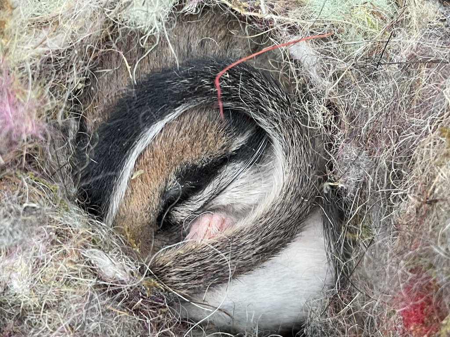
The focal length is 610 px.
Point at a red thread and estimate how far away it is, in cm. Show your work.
Pixel: (252, 55)
Edge pixels: (217, 89), (331, 31)
Size in pixels = √((331 − 217)² + (89 − 31)²) = 128 px
Real size ≈ 3.3 cm
Distance from the camera = focal length × real size ÷ size in pixels = 610 × 3.3 ÷ 128 = 15.7 cm
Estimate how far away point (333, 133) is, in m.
0.160
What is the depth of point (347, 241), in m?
0.155
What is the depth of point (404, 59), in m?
0.152
